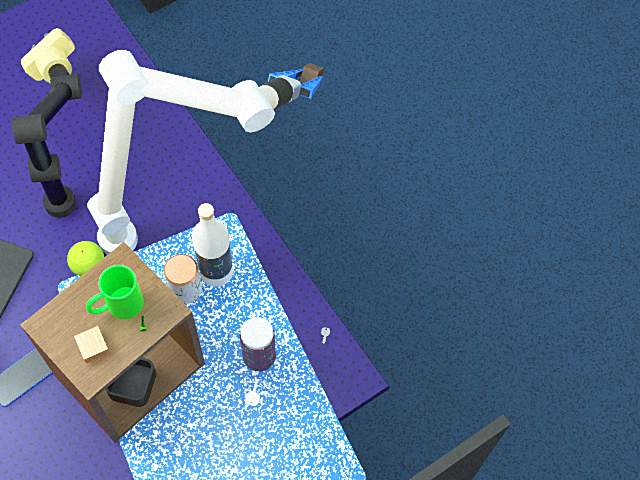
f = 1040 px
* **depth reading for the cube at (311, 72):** 2.18 metres.
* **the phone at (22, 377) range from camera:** 2.20 metres.
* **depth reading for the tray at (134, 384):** 2.19 metres.
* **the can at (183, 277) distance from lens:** 2.20 metres.
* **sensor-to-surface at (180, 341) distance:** 2.19 metres.
